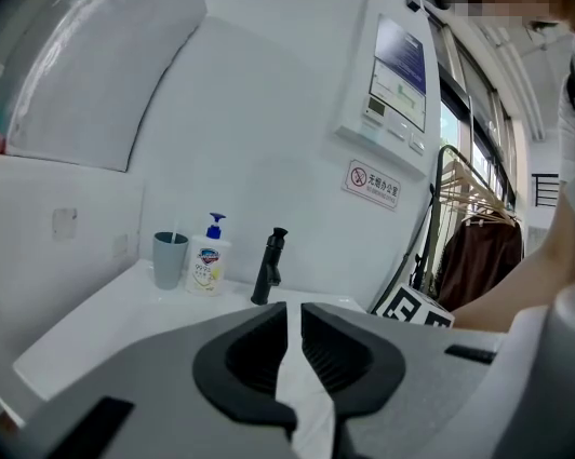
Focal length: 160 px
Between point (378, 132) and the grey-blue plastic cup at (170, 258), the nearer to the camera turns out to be the grey-blue plastic cup at (170, 258).
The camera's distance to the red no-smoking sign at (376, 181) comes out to 21.1in.
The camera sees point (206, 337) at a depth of 2.5in.
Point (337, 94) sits 17.8in from the camera.
